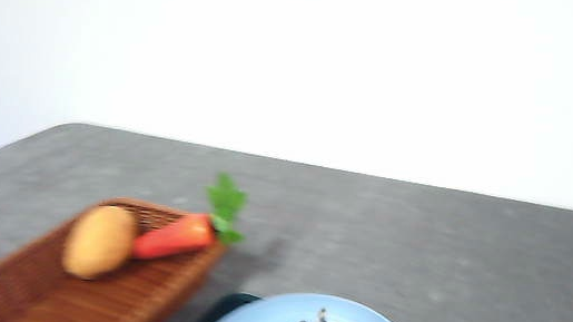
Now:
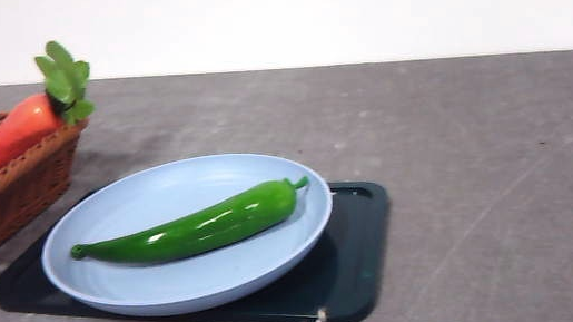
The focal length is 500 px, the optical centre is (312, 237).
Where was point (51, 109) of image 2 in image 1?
[210, 231]
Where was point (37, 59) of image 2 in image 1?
[209, 190]
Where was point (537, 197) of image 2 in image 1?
out of view
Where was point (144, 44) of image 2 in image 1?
[282, 135]
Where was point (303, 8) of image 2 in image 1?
[428, 137]
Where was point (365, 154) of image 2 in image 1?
[457, 314]
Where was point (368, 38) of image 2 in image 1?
[483, 174]
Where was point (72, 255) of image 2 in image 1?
out of view
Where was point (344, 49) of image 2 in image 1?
[458, 178]
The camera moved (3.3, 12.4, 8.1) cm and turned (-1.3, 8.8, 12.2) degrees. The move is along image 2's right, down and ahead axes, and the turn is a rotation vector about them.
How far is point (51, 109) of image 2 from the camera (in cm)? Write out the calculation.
Match in image 1: (210, 231)
Lens distortion: small
Without the rotation = (210, 231) rotated by (1.3, -8.8, -12.2) degrees = (127, 250)
Shift in y = 250 - 109 = 141 px
Pixels from centre = 250 - 237 = 13 px
Depth = (focal length · move down - pixels from centre · move ahead) / shift = (500 · 12.4 - 13 · 8.1) / 141 = (6200 - 105.3) / 141 = 6094.7 / 141 = 43.2 cm
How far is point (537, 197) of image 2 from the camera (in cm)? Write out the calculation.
Match in image 1: out of view, so can't triangulate
Estimated depth ≈ 38.0 cm
